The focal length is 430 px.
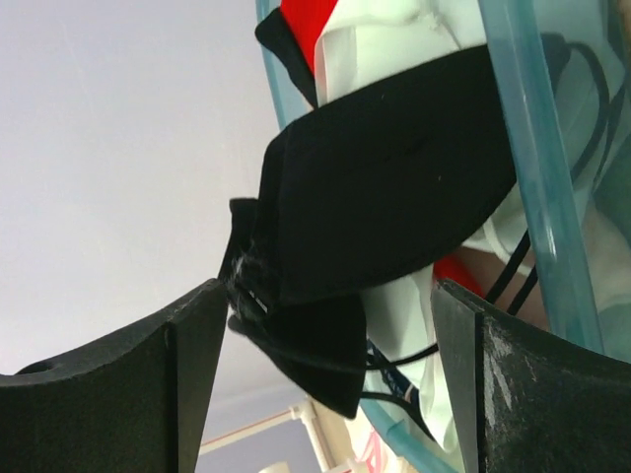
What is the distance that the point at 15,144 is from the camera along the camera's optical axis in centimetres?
45.3

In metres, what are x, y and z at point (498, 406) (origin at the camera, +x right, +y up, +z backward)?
(0.039, -0.037, -0.089)

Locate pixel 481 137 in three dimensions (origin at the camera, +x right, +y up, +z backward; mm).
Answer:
(60, 36, -153)

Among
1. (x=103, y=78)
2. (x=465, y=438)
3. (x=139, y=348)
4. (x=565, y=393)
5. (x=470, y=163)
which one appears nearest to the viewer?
(x=565, y=393)

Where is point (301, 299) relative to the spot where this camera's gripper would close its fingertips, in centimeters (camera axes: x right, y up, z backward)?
(-1.0, -0.6, -1.1)

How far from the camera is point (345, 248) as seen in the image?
16.9 centimetres

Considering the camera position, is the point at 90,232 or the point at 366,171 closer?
the point at 366,171

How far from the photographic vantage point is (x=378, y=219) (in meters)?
0.170

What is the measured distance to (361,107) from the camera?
18.6 cm

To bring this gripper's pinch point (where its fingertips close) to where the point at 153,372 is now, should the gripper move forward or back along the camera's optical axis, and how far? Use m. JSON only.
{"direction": "back", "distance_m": 0.059}

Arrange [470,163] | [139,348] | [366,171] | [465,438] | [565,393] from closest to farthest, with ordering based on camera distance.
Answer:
[565,393]
[139,348]
[465,438]
[470,163]
[366,171]

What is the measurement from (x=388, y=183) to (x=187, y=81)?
1.211ft

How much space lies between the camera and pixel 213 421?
3.177 feet

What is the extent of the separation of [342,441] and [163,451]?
29.51 inches

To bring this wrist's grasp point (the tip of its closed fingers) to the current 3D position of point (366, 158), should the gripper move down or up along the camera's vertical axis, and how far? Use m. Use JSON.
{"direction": "up", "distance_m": 0.051}

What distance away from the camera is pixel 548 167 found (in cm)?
11.5

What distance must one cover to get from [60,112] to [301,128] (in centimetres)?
35.5

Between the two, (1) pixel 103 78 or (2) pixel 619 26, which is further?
(1) pixel 103 78

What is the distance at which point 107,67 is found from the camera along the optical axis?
433 millimetres

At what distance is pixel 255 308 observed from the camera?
164mm

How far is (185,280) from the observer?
2.182 feet

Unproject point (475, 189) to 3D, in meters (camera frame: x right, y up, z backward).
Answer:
(0.058, 0.017, -0.152)

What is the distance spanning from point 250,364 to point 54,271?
0.433 meters

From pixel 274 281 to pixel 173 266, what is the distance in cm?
51.4

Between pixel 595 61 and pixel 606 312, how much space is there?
0.355 ft

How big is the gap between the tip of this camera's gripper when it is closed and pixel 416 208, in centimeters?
4.6

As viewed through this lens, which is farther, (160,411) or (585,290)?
(585,290)
